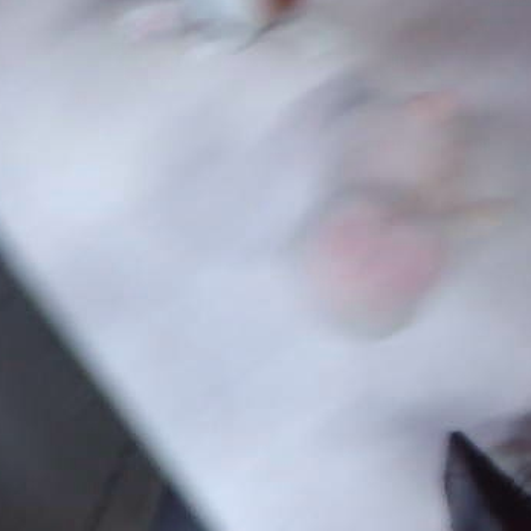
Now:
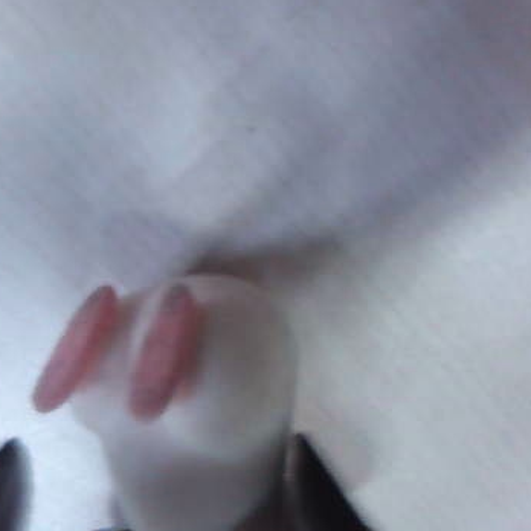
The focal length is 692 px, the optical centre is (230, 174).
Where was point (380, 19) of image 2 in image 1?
out of view
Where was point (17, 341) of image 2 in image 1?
[513, 354]
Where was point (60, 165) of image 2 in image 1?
out of view
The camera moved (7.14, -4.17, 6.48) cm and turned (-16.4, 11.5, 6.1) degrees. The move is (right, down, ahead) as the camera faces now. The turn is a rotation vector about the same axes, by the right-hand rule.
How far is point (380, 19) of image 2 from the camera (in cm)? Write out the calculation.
Match in image 1: out of view, so can't triangulate
Depth by eye ≈ 10.9 cm
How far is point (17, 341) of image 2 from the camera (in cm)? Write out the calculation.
Match in image 1: (513, 354)
Lens distortion: small
With the camera's turn undone = (513, 354) rotated by (16.4, -11.5, -6.1) degrees = (361, 126)
Disparity in x = 361 - 17 = 344 px
Pixels from centre = 361 - 230 = 131 px
Depth = (focal length × move right - pixels from centre × move ahead) / disparity = (692 × 7.14 - 131 × 6.48) / 344 = (4940.88 - 848.88) / 344 = 4092 / 344 = 11.9 cm
